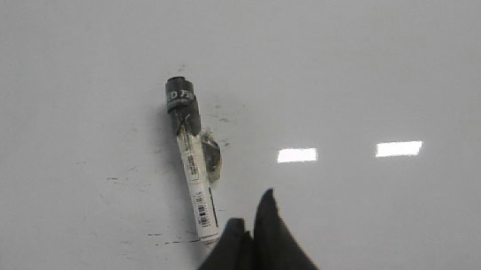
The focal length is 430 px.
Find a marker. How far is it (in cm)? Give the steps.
Position in the image: (180, 99)
Edges: (176, 76), (209, 243)
Apparent span = sqrt((209 - 176)^2 + (243 - 76)^2) = 170 px
Real span ≈ 11.9 cm
Depth = focal length * real span / apparent span = 430 * 11.9 / 170 = 30.1 cm
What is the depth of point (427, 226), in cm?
32.2
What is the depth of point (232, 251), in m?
0.10
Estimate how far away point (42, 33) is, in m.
0.34
